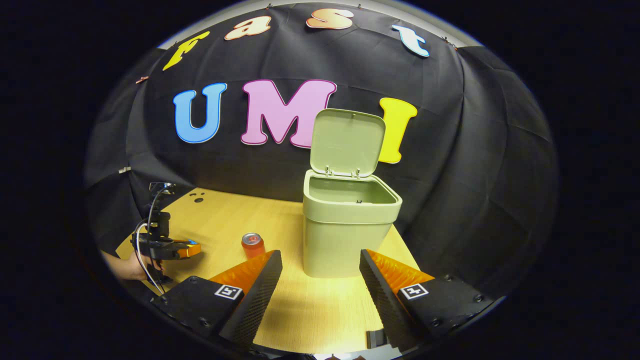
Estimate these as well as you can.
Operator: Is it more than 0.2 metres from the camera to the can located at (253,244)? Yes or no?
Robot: yes
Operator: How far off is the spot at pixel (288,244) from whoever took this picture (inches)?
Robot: Its depth is about 20.7 inches.
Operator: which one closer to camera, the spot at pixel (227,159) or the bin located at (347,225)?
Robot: The bin located at (347,225) is nearer the lens.
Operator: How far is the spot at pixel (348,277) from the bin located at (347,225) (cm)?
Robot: Roughly 24.5 centimetres.
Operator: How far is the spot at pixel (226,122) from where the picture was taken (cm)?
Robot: It's roughly 52.6 centimetres from the lens.
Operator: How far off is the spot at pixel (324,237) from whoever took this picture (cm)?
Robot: Somewhere near 31.2 centimetres.
